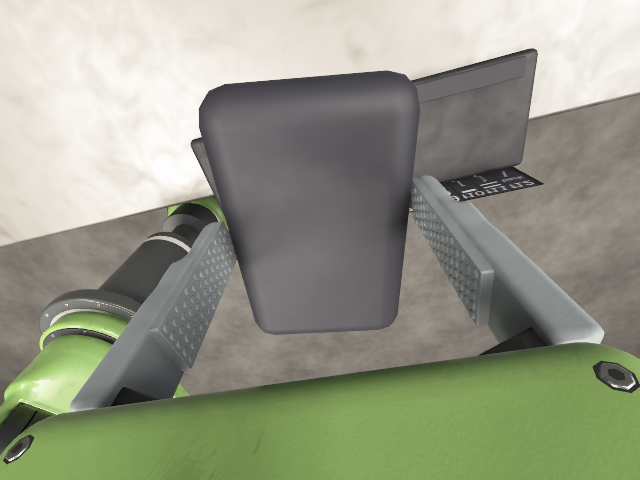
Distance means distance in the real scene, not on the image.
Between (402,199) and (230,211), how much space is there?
0.076m

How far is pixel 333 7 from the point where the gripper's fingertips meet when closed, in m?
0.348

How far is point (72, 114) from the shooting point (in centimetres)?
41.8

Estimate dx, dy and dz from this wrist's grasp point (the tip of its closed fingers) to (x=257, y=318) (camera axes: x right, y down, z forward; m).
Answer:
(-0.036, 0.058, 0.019)

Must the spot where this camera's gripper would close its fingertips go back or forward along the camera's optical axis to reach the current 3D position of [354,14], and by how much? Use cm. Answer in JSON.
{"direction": "forward", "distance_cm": 20.9}

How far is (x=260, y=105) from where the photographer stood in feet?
0.333

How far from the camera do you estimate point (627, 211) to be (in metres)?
1.327

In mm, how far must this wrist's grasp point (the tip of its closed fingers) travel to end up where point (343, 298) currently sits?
46

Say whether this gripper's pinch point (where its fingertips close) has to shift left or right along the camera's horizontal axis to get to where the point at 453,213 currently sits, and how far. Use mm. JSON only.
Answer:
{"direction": "right", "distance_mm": 48}

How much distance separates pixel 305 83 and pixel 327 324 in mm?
122

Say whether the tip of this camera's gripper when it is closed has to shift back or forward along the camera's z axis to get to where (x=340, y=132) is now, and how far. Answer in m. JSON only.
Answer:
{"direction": "back", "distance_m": 0.041}

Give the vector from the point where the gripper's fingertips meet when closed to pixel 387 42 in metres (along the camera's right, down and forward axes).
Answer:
(0.090, -0.250, 0.225)

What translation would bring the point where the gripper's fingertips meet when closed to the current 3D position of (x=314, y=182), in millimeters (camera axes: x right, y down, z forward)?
(-1, -12, -30)

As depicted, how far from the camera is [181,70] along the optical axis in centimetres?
38.8

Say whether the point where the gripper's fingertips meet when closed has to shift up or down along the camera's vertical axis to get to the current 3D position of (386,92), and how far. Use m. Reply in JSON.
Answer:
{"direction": "up", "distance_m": 0.041}

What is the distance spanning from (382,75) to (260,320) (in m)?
0.136

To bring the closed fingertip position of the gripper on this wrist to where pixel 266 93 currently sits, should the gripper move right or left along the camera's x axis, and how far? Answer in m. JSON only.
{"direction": "left", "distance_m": 0.018}

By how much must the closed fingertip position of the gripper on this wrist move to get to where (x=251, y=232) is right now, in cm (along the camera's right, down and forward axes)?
(-3.0, 0.8, -1.7)

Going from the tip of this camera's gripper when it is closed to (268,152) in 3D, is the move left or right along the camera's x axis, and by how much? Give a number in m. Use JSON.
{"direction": "left", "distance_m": 0.019}

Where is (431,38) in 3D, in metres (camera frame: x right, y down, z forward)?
(0.147, -0.265, 0.368)
